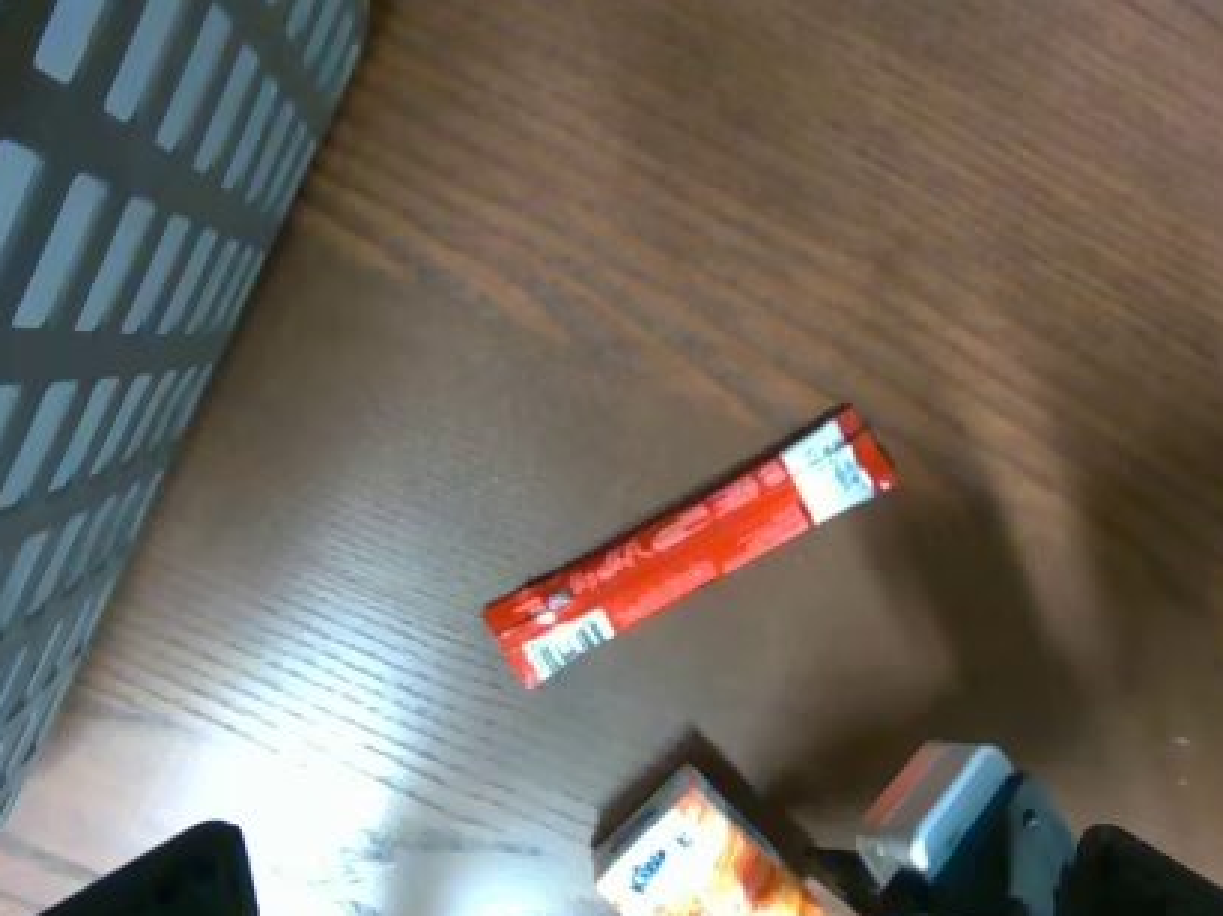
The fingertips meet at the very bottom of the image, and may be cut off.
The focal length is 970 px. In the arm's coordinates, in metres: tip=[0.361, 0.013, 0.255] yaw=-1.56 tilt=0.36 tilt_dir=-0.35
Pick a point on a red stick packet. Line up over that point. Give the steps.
Red stick packet: pixel (824, 472)
Spot straight below the gripper: (549, 537)
Gap right in the image: about 0.100 m
Gap up in the image: about 0.025 m
Image right, in the arm's axes = (cos(yaw), sin(yaw)) = (cos(-1.56), sin(-1.56)) = (0.011, -1.000)
Image up, in the arm's axes = (-sin(yaw), cos(yaw)) = (1.000, 0.011)
Move = gap right * image right + gap up * image up = 0.100 * (0.011, -1.000) + 0.025 * (1.000, 0.011) = (0.026, -0.100) m
Target = tip + move = (0.361, 0.013) + (0.026, -0.100) = (0.387, -0.087) m
Distance to move = sqrt(0.026^2 + (-0.100)^2) = 0.103 m
Lined up before the move (within 0.02 m)? 0.103 >= 0.02, so no
